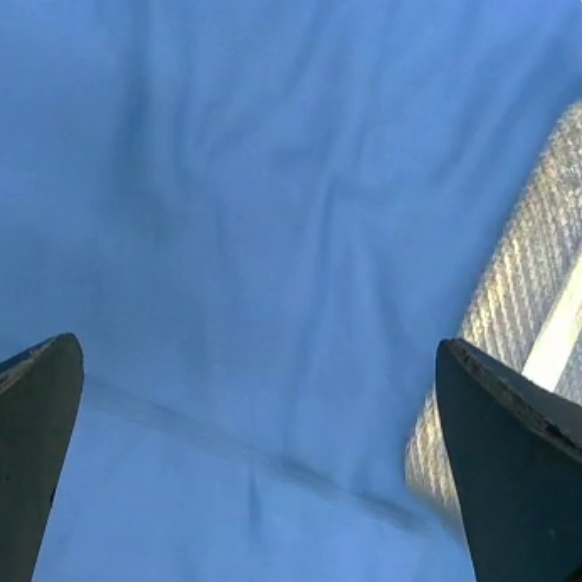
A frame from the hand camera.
axial distance tip to the blue cloth located at [209, 118]: 15 centimeters
the blue cloth located at [209, 118] left/right of gripper: left
